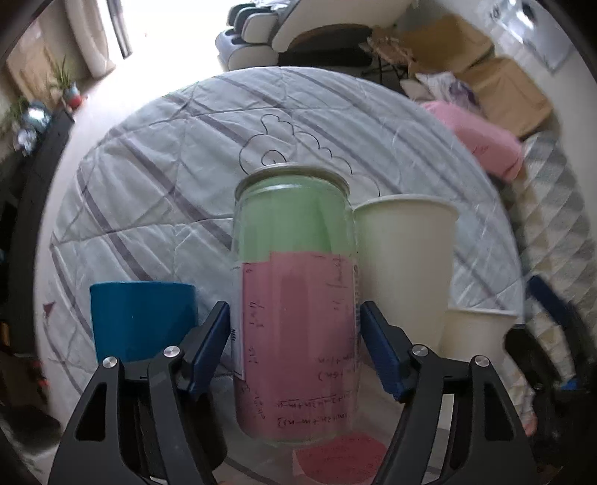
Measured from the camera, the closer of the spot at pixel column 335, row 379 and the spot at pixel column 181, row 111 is the spot at pixel column 335, row 379.
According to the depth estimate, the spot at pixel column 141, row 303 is 3.2 inches from the camera.
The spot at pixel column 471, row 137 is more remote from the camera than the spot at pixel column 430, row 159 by 12.1 inches.
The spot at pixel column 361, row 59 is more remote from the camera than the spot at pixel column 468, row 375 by 48.6 inches.
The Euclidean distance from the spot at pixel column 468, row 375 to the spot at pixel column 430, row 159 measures 8.6 inches.
